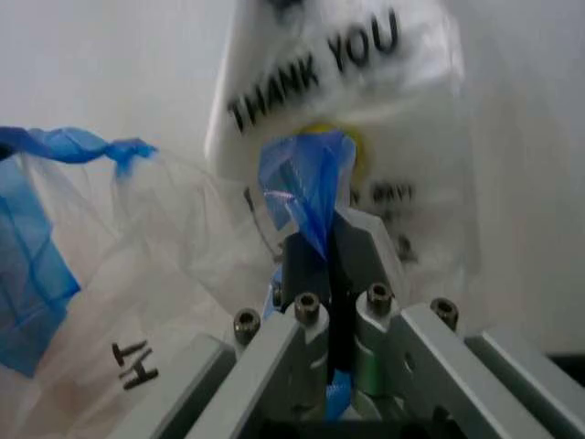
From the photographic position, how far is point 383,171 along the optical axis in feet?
1.189

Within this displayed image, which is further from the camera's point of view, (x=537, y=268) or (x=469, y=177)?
(x=537, y=268)

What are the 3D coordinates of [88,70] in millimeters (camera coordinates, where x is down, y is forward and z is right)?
(-188, 490, -337)

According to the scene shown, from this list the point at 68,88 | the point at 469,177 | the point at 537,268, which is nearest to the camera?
the point at 469,177

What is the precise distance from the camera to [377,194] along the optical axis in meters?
0.377

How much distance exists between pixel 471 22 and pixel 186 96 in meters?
0.388

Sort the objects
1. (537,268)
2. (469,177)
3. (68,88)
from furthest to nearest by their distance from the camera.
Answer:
(68,88) > (537,268) > (469,177)

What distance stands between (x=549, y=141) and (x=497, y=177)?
59mm

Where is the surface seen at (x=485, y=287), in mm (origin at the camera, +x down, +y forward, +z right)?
(73, 434, 289)

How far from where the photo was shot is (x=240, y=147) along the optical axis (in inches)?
14.63

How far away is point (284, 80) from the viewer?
1.261 feet

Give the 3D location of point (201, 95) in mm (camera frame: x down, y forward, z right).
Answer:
(-144, 451, -135)

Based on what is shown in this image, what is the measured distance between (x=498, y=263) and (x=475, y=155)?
0.130 meters

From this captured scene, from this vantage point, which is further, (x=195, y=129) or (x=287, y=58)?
(x=195, y=129)

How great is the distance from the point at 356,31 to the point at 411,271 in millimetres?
234

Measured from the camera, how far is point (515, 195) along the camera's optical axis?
38.2 cm

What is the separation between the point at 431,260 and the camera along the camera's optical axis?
0.369 m

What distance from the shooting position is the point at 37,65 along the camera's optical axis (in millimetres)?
514

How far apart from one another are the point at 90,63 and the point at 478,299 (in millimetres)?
678

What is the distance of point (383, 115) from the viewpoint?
0.337 metres

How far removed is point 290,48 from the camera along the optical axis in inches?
14.71

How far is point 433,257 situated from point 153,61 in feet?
1.489

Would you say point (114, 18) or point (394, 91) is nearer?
point (394, 91)
